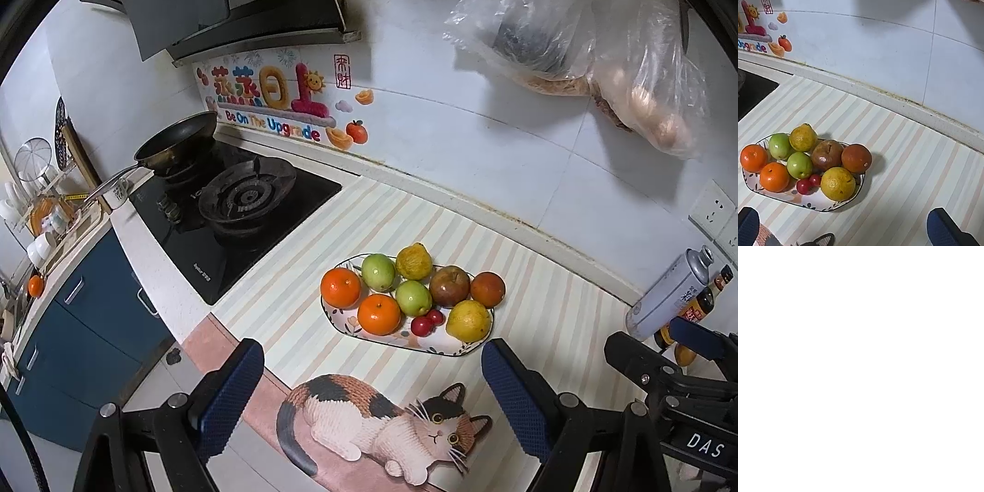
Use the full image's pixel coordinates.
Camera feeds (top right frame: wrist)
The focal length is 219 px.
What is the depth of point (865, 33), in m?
0.416
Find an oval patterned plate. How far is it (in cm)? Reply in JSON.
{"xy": [830, 206], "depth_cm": 39.6}
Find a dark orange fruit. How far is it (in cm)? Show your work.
Location: (856, 158)
Edge pixels: (841, 154), (871, 163)
Apparent span = √((871 - 841)² + (163 - 154)²) = 31 px
Physical span ≈ 5.6 cm
Depth = focal length × physical span / apparent span = 219 × 5.6 / 31 = 39.6 cm
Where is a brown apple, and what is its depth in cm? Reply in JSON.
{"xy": [828, 155], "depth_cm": 41.2}
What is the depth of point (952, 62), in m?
0.346
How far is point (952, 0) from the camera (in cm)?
25.4
